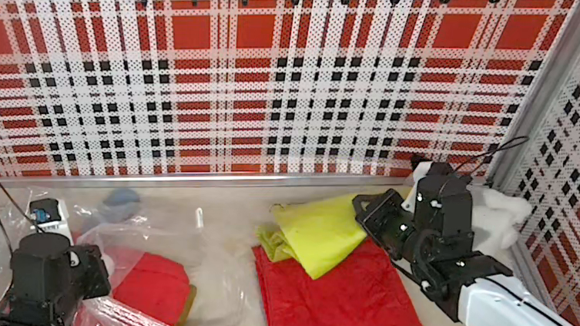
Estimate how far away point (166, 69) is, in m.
1.08
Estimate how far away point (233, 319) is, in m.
0.99
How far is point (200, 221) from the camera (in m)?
0.91
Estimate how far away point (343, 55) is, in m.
1.06
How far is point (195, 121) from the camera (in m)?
1.18
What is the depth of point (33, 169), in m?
1.27
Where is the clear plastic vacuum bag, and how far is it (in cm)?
(176, 300), 97.2 cm
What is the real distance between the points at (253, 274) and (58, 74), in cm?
53.5
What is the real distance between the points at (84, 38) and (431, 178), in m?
0.66
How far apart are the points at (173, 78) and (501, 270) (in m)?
0.70
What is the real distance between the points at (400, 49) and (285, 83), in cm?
22.0
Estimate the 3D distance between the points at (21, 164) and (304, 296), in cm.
69.9
